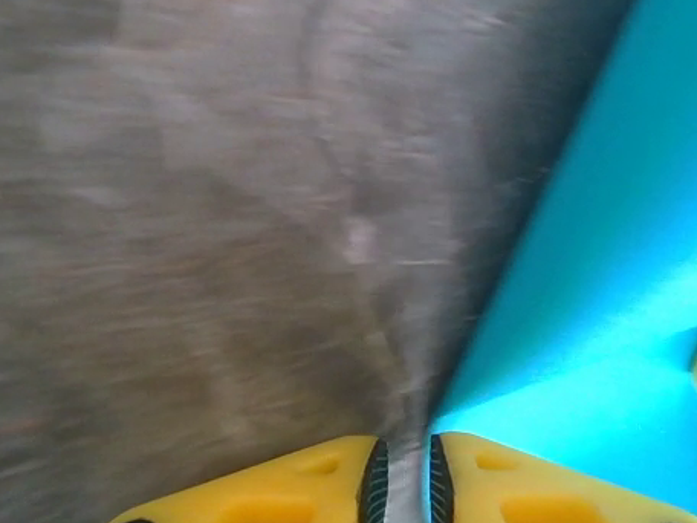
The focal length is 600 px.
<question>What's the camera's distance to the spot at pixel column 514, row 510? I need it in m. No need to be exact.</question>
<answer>0.07 m.</answer>
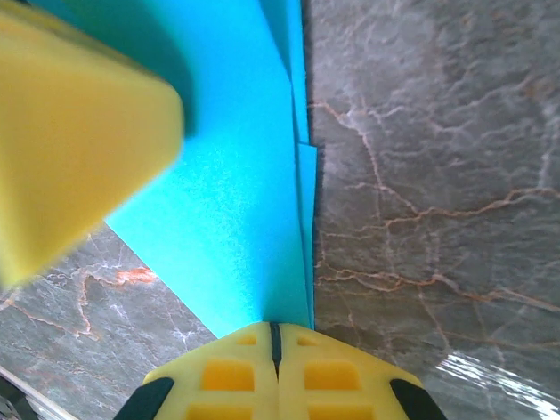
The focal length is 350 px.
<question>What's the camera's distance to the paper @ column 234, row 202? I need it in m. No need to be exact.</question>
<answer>0.07 m.</answer>
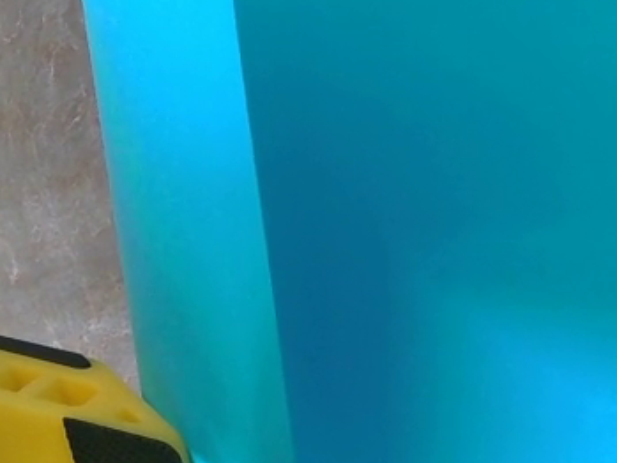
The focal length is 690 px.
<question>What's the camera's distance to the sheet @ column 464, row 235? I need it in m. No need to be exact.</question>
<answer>0.12 m.</answer>
